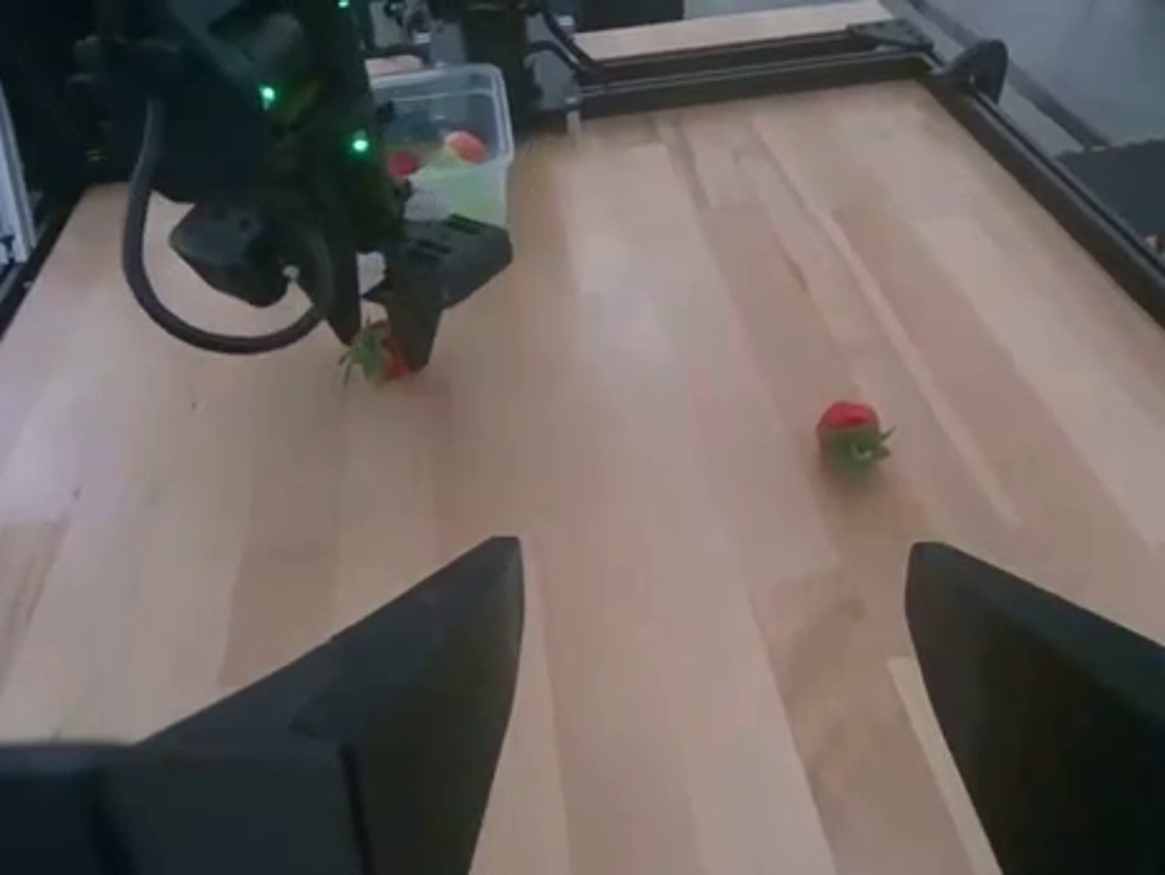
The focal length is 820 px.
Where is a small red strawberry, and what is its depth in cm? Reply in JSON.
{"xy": [848, 432], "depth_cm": 41.2}
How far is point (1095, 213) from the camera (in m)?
0.553
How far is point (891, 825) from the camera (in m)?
0.305
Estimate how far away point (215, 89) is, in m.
0.304
